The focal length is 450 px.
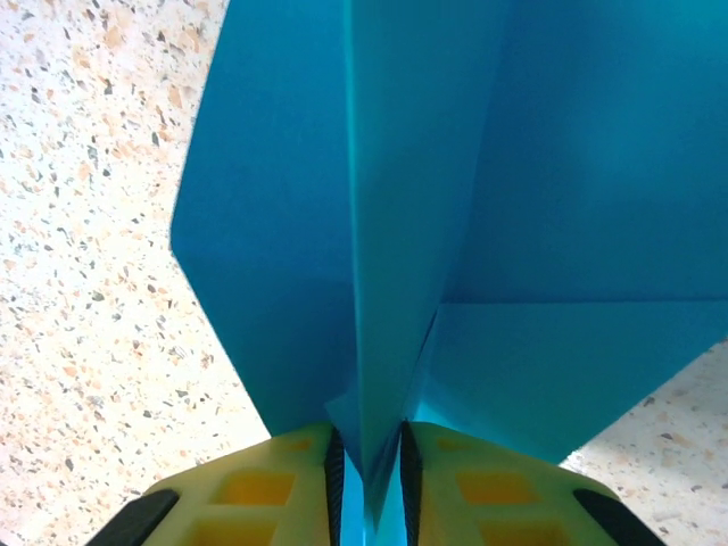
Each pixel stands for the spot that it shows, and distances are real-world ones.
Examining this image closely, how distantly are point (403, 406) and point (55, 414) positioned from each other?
0.439 ft

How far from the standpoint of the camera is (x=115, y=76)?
0.108m

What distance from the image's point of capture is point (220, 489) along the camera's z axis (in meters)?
0.065

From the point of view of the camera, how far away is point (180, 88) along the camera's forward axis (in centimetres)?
10.4

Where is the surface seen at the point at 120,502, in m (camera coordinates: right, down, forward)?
(-0.088, 0.080, 0.157)

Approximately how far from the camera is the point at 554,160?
0.085 m

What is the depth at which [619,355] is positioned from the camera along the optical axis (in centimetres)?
9.0

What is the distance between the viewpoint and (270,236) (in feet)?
0.244

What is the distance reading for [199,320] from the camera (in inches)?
4.81

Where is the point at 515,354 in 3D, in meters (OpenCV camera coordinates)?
(0.032, 0.016, 0.094)

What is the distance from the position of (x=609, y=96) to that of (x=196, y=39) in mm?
87

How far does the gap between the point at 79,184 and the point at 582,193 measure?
4.95 inches

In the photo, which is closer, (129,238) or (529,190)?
(529,190)

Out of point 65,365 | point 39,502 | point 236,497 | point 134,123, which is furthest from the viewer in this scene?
point 39,502

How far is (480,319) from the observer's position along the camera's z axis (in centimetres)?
9.5

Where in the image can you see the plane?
[455, 171]

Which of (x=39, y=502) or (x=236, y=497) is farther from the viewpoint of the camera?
(x=39, y=502)

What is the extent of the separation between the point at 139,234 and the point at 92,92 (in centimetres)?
3.7
